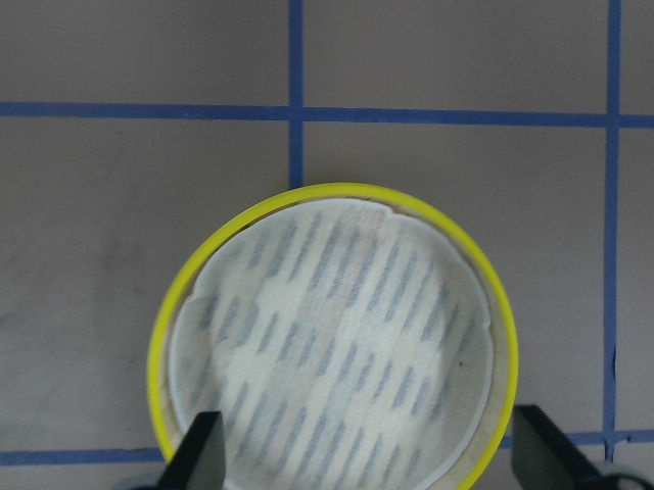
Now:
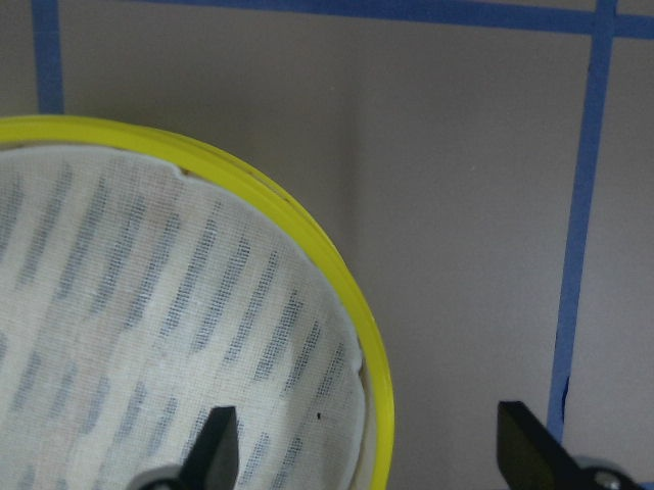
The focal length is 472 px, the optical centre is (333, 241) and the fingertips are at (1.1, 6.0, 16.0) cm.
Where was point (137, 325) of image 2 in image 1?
[354, 304]
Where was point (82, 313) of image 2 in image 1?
[324, 298]
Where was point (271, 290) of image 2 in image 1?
[431, 282]
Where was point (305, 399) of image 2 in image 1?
[452, 352]
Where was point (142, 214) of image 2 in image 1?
[360, 238]
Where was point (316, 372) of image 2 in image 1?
[458, 334]
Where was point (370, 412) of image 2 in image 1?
[498, 355]
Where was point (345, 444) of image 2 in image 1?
[479, 382]
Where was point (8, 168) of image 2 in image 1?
[289, 217]
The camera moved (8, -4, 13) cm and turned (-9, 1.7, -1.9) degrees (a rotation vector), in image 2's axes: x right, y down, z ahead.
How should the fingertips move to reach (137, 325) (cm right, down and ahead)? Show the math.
Same point in image 1: (354, 304)
Lens distortion: small
With the camera's turn undone = (354, 304) rotated by (9, -1.7, 1.9) degrees = (339, 230)
Disparity in x = 339 - 137 = 202 px
Pixels from centre = 339 - 333 = 6 px
Depth = (focal length · move right - pixels from centre · move ahead) / disparity = (472 · 8 - 6 · 13) / 202 = (3776 - 78) / 202 = 3698 / 202 = 18.3 cm
Right of the camera = (x - centre x) · depth / focal length = (137 - 333) · 18.3 / 472 = -7.6 cm
Down from the camera = (y - centre y) · depth / focal length = (325 - 241) · 18.3 / 472 = 3.3 cm
From the fingertips = (right, down, depth) - fingertips = (-7.6, 3.3, 18.3) - (1.1, 6.0, 16.0) = (-8.7, -2.7, 2.3) cm
Between the fingers? no
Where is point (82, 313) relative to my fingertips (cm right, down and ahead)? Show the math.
Same point in image 1: (324, 298)
Lens distortion: small
With the camera's turn undone = (324, 298) rotated by (9, -1.7, 1.9) degrees = (309, 223)
Disparity in x = 309 - 82 = 227 px
Pixels from centre = 309 - 333 = -24 px
Depth = (focal length · move right - pixels from centre · move ahead) / disparity = (472 · 8 - (-24) · 13) / 227 = (3776 - (-312)) / 227 = 4088 / 227 = 18.0 cm
Right of the camera = (x - centre x) · depth / focal length = (82 - 333) · 18.0 / 472 = -9.6 cm
Down from the camera = (y - centre y) · depth / focal length = (313 - 241) · 18.0 / 472 = 2.7 cm
From the fingertips = (right, down, depth) - fingertips = (-9.6, 2.7, 18.0) - (1.1, 6.0, 16.0) = (-10.7, -3.3, 2.0) cm
Between the fingers? no
